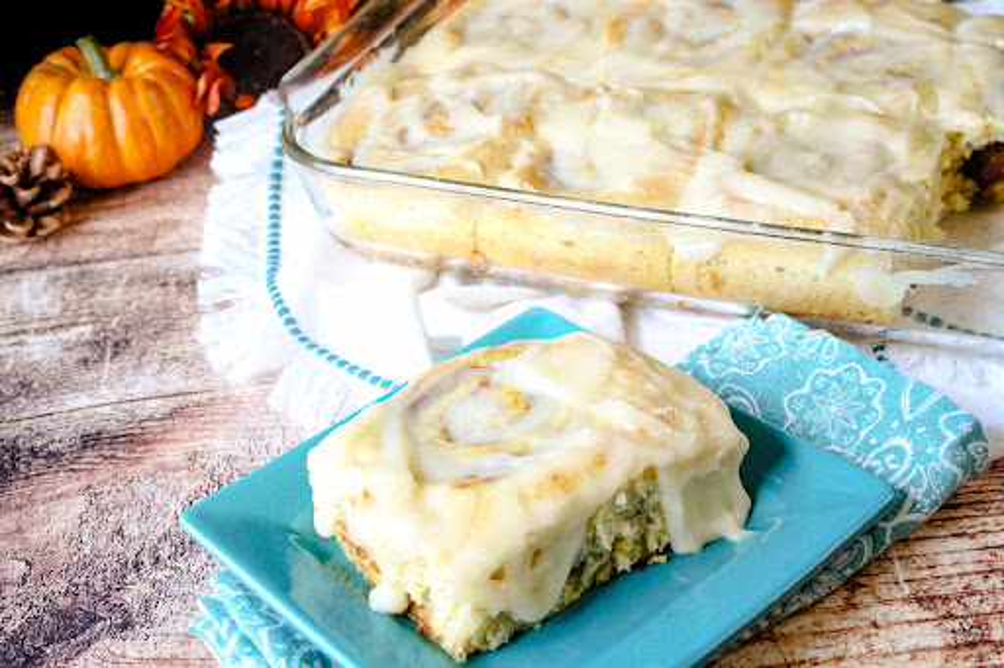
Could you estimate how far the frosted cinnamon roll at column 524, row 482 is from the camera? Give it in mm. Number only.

418

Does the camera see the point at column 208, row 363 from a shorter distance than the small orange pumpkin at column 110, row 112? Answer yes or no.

yes

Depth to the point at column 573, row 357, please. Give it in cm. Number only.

46.0

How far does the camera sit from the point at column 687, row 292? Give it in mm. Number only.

541

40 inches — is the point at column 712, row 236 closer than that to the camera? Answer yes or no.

yes

